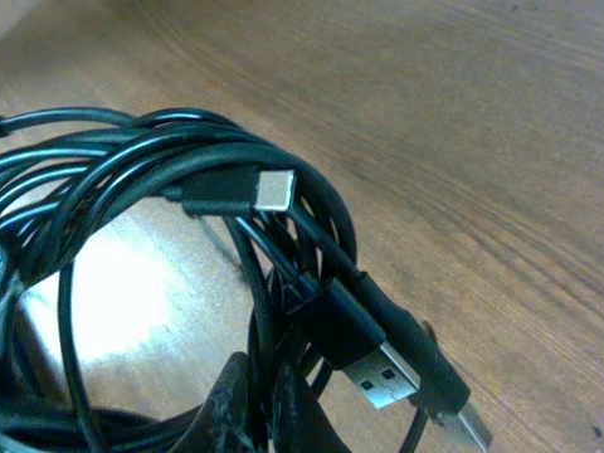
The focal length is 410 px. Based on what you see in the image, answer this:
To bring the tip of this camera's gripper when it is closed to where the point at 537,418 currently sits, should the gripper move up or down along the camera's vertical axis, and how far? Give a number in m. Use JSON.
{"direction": "down", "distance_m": 0.074}

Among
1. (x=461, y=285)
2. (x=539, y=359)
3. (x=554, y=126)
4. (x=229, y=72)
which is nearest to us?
(x=539, y=359)

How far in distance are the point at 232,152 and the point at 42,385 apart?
0.363 meters

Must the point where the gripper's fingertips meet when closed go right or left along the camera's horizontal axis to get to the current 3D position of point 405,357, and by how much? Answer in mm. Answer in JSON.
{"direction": "right", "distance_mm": 34}

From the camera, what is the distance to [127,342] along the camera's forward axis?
33.3 centimetres

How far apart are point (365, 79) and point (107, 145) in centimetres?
33.0

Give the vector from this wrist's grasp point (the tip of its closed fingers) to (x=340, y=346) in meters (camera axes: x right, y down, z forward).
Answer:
(0.017, -0.006, 0.006)

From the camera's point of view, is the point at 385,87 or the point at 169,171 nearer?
the point at 169,171

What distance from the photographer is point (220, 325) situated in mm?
318

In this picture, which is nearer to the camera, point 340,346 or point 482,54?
point 340,346

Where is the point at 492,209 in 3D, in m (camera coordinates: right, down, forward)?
(0.134, -0.012, 0.300)

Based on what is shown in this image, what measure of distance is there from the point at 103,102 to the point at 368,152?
34.1 centimetres

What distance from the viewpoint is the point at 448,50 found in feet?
1.217

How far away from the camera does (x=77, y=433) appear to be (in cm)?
9.7

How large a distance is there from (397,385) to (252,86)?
1.236ft

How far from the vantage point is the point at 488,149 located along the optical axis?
0.321 meters

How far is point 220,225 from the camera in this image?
359 millimetres

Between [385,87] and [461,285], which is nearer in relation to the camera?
[461,285]

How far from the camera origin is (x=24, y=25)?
63.7 cm

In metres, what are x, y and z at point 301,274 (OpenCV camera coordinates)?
(0.000, 0.012, 0.102)

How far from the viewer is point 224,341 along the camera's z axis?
31.1 centimetres

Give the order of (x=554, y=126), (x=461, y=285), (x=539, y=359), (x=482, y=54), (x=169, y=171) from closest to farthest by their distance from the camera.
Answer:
(x=169, y=171)
(x=539, y=359)
(x=461, y=285)
(x=554, y=126)
(x=482, y=54)

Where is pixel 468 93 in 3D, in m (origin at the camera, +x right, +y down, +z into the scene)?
(0.136, -0.109, 0.346)

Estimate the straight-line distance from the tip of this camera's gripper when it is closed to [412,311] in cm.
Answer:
20.9

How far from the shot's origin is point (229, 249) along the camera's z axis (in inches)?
13.55

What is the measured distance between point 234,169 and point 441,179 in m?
0.256

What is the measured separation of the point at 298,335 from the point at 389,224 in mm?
225
